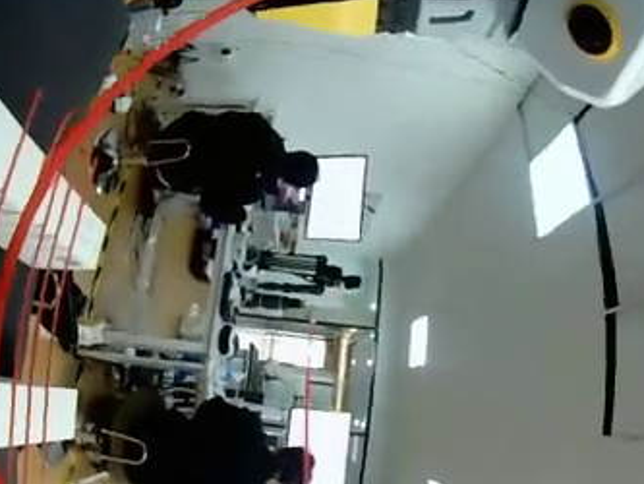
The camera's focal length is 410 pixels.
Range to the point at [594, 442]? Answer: Roughly 1499 mm from the viewpoint.
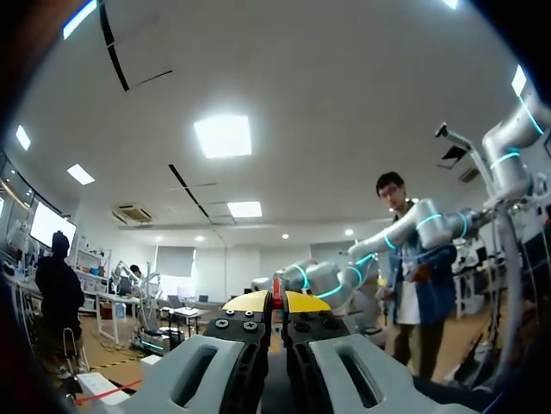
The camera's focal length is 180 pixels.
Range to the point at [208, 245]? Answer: Roughly 5181 mm from the viewpoint.
